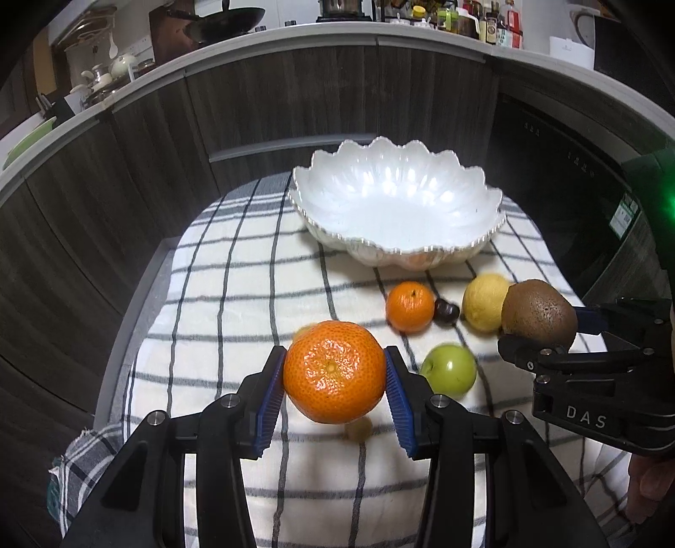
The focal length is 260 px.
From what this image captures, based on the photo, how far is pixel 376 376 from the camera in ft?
0.323

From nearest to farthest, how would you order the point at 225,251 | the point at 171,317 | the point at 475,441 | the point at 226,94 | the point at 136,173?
the point at 475,441, the point at 171,317, the point at 225,251, the point at 226,94, the point at 136,173

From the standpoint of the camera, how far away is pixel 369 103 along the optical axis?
0.652 meters

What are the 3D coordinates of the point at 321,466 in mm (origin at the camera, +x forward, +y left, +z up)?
(169, 10, -142)

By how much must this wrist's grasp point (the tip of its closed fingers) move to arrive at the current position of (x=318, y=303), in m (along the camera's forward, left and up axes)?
(0.145, 0.017, 0.017)

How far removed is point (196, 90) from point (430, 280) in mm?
865

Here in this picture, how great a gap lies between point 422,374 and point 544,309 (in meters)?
0.108

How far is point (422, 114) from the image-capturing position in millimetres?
668

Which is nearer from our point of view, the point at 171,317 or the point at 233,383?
the point at 233,383

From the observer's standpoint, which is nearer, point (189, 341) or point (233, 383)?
point (233, 383)

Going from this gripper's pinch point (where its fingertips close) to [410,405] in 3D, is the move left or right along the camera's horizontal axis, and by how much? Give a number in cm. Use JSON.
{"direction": "right", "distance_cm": 2.4}

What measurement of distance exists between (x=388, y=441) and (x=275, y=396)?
0.459 ft

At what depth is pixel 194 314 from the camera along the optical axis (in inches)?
10.67

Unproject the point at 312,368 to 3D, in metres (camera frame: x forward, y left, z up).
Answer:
(0.098, 0.008, -0.032)

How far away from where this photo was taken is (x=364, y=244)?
23.0cm

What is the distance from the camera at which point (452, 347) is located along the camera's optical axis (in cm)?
18.6

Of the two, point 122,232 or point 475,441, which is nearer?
point 475,441

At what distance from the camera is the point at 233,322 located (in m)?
0.263

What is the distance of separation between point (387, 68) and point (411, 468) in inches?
34.91

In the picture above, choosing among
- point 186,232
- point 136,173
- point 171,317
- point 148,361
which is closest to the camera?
point 148,361

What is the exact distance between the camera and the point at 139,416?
18.9 centimetres

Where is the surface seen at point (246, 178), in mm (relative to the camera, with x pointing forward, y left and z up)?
(847, 321, 393)

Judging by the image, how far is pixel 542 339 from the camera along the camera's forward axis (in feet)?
0.385

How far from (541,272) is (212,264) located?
0.458m

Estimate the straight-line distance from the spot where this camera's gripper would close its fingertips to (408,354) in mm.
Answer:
125

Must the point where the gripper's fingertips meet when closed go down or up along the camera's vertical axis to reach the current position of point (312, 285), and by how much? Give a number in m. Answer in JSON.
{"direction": "up", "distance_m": 0.036}

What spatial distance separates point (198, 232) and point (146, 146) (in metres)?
0.706
